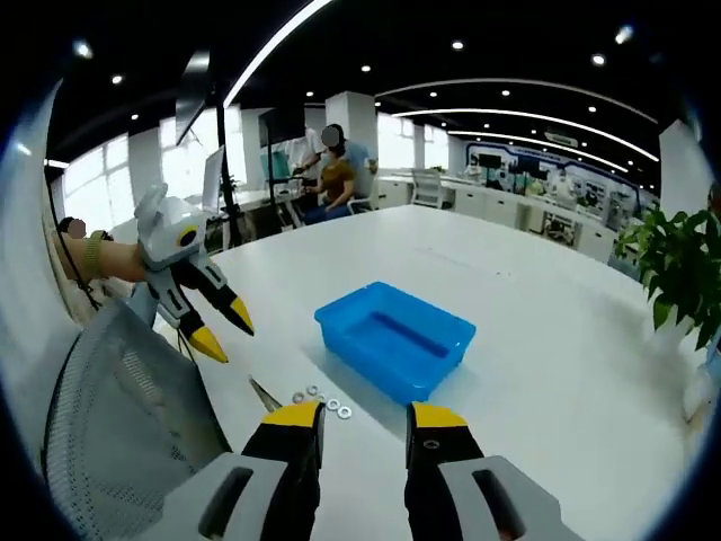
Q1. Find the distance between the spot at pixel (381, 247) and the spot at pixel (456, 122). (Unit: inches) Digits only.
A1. 250.8

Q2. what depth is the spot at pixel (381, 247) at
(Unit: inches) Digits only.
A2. 25.1

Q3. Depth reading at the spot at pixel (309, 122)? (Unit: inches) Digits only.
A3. 151.5

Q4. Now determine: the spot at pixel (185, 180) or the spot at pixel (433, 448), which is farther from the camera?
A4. spot at pixel (185, 180)

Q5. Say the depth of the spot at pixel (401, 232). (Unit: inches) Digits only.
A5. 30.1

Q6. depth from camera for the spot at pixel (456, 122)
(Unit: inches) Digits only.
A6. 187.0

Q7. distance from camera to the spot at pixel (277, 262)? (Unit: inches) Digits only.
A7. 22.6

